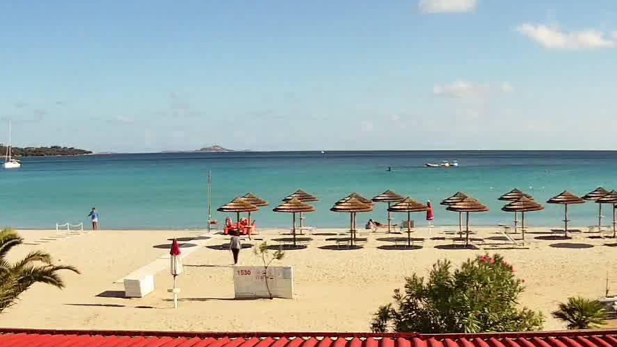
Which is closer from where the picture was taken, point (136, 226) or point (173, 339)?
point (173, 339)

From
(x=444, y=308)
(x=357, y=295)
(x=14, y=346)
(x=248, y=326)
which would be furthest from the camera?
(x=357, y=295)

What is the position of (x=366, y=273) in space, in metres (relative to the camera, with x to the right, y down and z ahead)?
(2.05, 3.37, 18.65)

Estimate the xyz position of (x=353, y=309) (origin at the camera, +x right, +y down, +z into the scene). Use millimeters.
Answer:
(1214, 3435, 14077)

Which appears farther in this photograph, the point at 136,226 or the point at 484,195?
the point at 484,195

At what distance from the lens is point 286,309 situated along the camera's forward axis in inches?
562

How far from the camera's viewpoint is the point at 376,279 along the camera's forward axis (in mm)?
17742

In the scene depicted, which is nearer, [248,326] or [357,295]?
[248,326]

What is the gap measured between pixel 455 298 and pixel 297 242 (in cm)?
1686

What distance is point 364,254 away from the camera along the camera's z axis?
22321 mm

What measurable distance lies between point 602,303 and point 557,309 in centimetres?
101

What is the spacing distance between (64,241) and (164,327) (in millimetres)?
16290

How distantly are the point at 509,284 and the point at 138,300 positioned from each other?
10.4 metres

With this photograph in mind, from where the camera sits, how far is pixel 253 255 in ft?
74.5

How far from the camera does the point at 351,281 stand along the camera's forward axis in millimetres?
17564

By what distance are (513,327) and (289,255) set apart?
1390cm

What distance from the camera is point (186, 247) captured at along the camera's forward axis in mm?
24563

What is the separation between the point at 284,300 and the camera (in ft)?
49.7

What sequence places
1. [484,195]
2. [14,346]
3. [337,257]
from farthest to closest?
[484,195] > [337,257] > [14,346]

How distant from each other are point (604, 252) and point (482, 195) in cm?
3063

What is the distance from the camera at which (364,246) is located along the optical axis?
2414 cm

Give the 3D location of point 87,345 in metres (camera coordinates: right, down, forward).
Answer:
(-2.28, 1.81, 6.24)

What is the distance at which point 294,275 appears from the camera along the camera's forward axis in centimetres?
1877
